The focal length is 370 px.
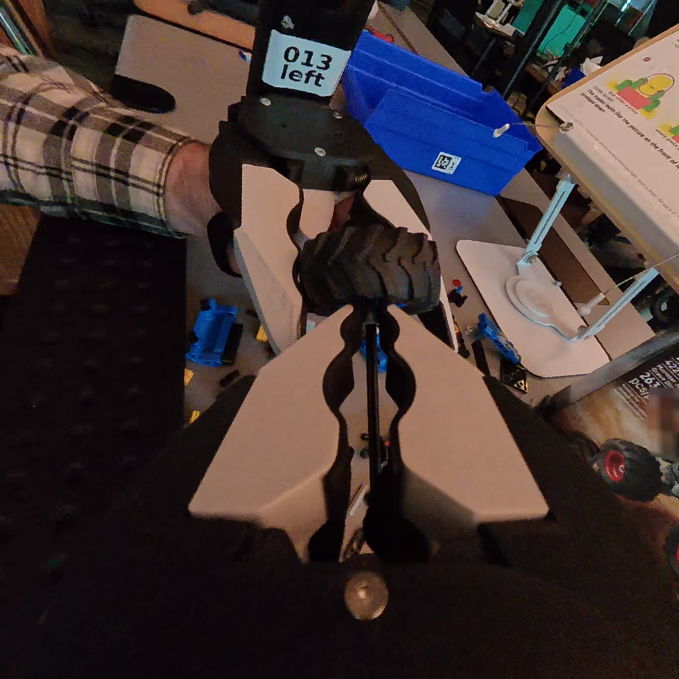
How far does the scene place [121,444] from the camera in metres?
0.217

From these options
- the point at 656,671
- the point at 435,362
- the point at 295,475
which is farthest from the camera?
the point at 435,362

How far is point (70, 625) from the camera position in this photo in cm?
5.2

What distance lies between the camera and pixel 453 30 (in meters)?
2.221

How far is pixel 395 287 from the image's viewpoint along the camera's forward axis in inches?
4.92

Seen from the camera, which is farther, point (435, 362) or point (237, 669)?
point (435, 362)

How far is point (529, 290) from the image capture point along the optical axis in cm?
47.4

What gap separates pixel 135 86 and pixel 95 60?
1924 mm

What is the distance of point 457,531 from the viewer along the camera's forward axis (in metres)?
0.064

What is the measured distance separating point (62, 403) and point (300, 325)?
0.171 m

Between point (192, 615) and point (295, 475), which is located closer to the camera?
point (192, 615)

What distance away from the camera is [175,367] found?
0.257m

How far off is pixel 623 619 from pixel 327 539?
214 millimetres

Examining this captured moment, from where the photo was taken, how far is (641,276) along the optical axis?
0.333 metres

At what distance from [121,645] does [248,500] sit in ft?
0.079

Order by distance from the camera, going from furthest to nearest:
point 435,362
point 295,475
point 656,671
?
1. point 435,362
2. point 295,475
3. point 656,671

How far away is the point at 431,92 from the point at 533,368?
22.16 inches

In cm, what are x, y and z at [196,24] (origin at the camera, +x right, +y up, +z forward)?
(-22.4, 49.9, 60.8)

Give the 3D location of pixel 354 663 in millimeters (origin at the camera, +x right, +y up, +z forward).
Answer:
(2, -38, 43)

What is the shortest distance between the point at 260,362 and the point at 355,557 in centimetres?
15.5

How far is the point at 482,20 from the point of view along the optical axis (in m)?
2.329

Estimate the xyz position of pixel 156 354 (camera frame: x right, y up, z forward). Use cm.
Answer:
(-12.0, -1.0, 25.5)
